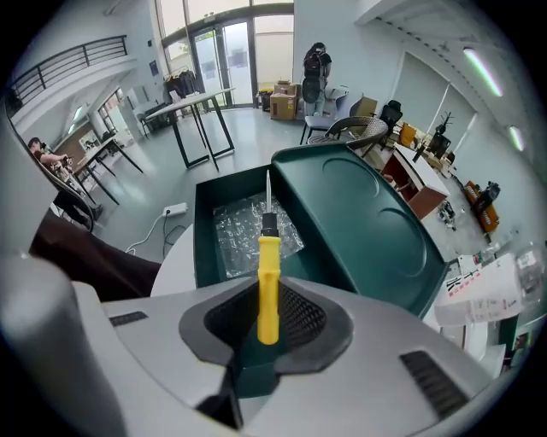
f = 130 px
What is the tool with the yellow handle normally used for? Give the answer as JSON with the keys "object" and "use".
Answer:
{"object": "screwdriver", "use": "turning screws"}
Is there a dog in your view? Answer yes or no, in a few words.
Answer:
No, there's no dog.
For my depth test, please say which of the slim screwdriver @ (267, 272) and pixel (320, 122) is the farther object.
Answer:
pixel (320, 122)
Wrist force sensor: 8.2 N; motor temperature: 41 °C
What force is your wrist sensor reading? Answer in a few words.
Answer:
8.2 N
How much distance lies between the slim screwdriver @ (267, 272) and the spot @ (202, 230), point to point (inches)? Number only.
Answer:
4.1
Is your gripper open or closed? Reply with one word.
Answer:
Closed
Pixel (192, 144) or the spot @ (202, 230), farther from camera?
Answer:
pixel (192, 144)
